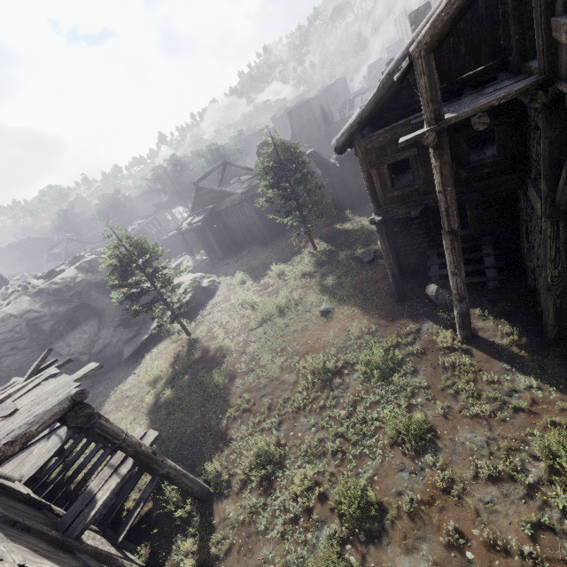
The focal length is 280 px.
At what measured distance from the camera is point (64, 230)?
75.2 m

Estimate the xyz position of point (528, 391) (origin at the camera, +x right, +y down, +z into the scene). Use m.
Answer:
(6.81, 2.99, 7.88)

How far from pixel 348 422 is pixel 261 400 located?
385cm

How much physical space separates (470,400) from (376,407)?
2.74 meters

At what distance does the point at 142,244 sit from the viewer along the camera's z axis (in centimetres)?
1653

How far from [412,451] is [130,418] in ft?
42.8

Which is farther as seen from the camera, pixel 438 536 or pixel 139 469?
pixel 139 469

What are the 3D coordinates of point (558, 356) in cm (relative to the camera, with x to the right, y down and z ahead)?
(807, 215, 832)

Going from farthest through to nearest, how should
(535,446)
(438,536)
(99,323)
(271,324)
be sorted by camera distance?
(99,323) > (271,324) > (535,446) > (438,536)

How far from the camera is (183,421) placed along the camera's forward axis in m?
12.5

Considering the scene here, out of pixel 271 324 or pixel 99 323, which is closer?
pixel 271 324

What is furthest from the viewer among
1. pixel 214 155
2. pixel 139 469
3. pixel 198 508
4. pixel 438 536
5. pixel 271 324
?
pixel 214 155

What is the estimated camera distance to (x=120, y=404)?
1544 centimetres

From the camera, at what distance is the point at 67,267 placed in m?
23.2

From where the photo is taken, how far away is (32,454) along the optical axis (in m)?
10.2

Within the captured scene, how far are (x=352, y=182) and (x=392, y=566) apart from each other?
25391 millimetres

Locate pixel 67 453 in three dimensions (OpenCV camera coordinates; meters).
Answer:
(-7.50, 5.90, 9.85)

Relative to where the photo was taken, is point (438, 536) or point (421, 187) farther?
point (421, 187)

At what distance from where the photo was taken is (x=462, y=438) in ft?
24.9

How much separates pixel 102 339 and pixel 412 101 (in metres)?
22.4

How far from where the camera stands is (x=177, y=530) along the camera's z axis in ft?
28.5

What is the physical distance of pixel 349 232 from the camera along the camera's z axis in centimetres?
2192

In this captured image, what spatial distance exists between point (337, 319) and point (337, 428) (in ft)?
18.9
